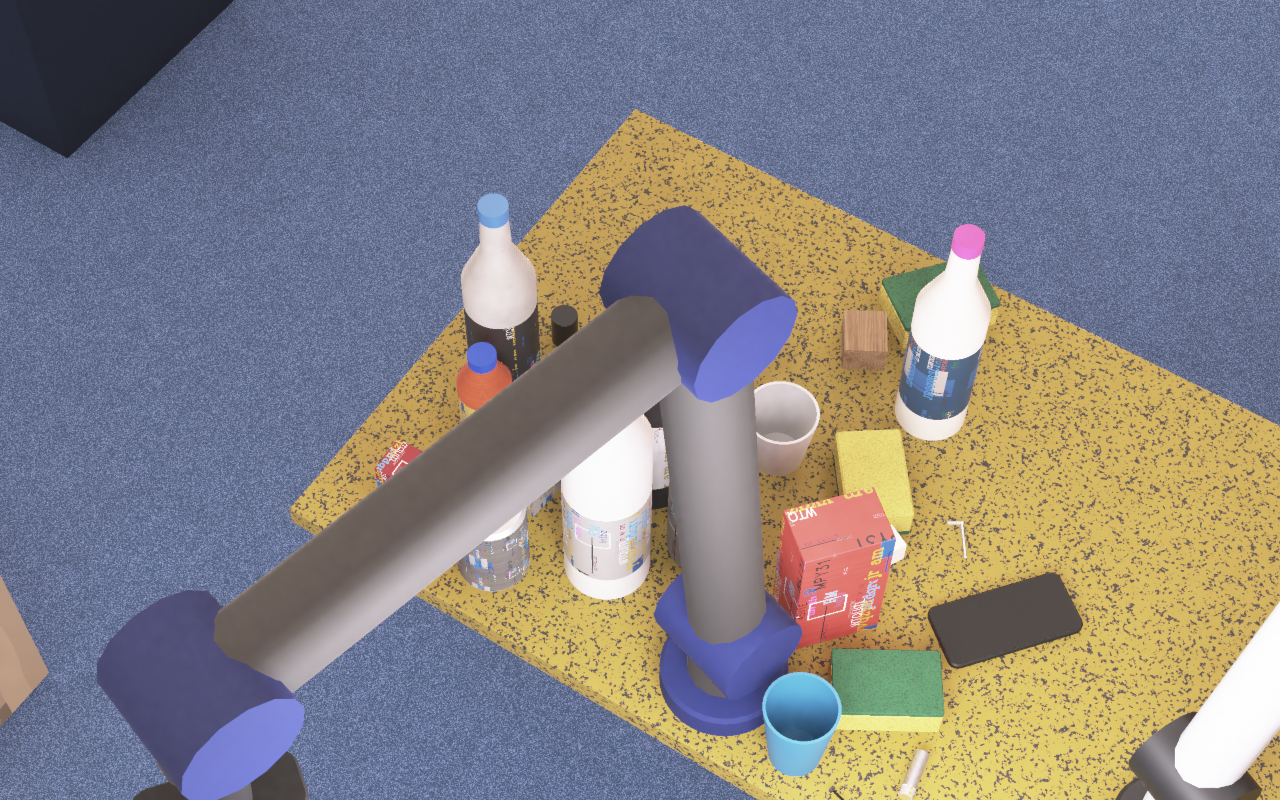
[request] depth from camera for the point at x=390, y=461
(Unit: feet) A rough figure will do. Tell me briefly.
[reply] About 6 ft from the camera.
[request] depth from camera for the sponge at x=888, y=689
(Unit: feet) A rough figure will do. Tell me briefly.
[reply] About 7 ft from the camera.
[request] depth from camera for the point at x=977, y=160
(Unit: feet) A rough figure will do. Tell me briefly.
[reply] About 11 ft from the camera.
[request] depth from camera for the battery at x=913, y=774
(Unit: feet) A rough figure will do. Tell me briefly.
[reply] About 7 ft from the camera.
[request] depth from camera for the point at x=725, y=265
(Unit: feet) A rough figure will do. Tell me briefly.
[reply] About 5 ft from the camera.
[request] depth from camera for the bottle at x=610, y=515
(Unit: feet) A rough figure will do. Tell me briefly.
[reply] About 6 ft from the camera.
